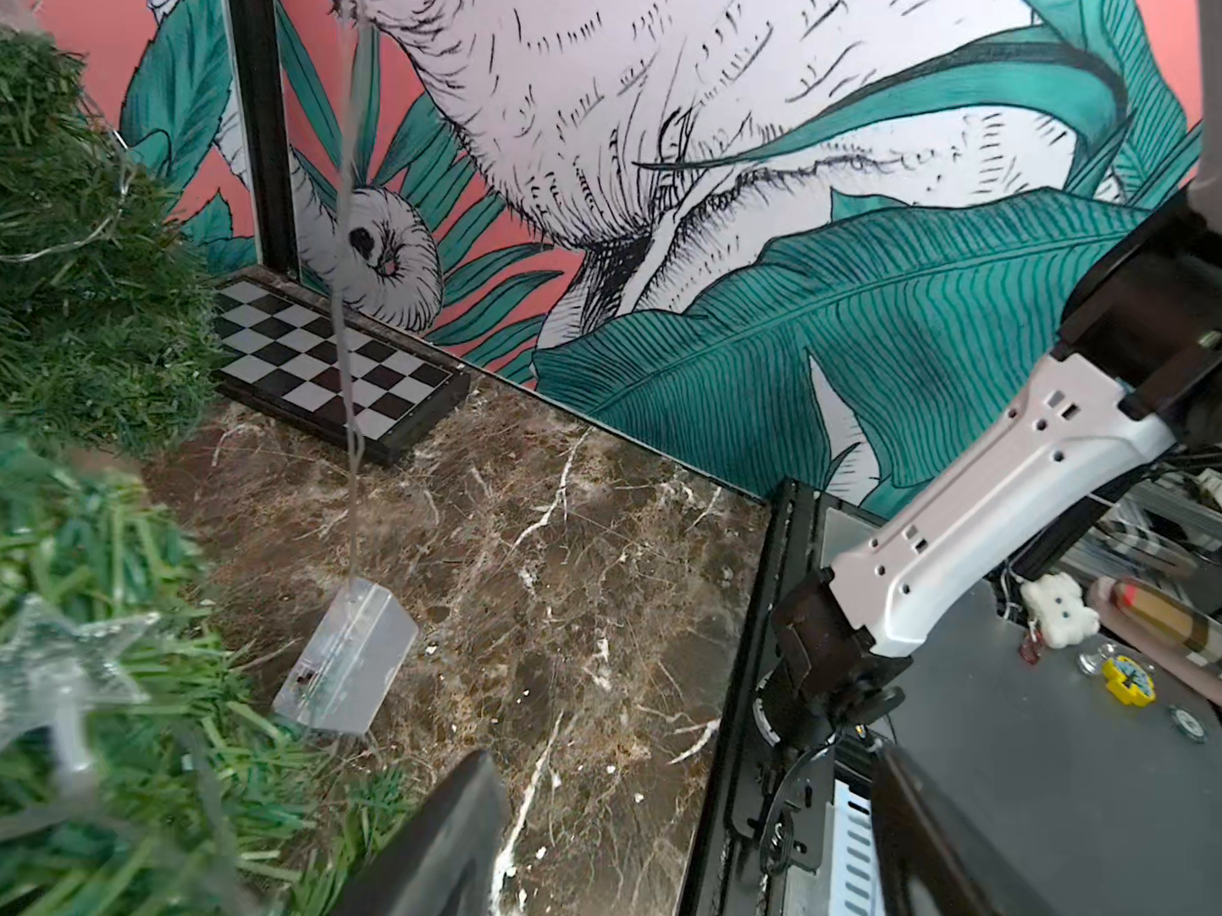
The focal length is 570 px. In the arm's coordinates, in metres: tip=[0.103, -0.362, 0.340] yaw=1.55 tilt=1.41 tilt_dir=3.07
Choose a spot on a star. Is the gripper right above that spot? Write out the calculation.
Star: at (54, 672)
Going straight down, the gripper lands: below the image
Offset right in the image: about -0.109 m
Offset up in the image: about 0.014 m
Image right, in the arm's axes = (cos(yaw), sin(yaw)) = (cos(1.55), sin(1.55)) = (0.021, 1.000)
Image up, in the arm's axes = (-sin(yaw), cos(yaw)) = (-1.000, 0.021)
Move = offset right * image right + offset up * image up = -0.109 * (0.021, 1.000) + 0.014 * (-1.000, 0.021) = (-0.016, -0.109) m
New position = tip + move = (0.103, -0.362) + (-0.016, -0.109) = (0.087, -0.471) m
Distance to move = sqrt((-0.016)^2 + (-0.109)^2) = 0.110 m
Lined up (within 0.02 m)? 0.110 >= 0.02, so no
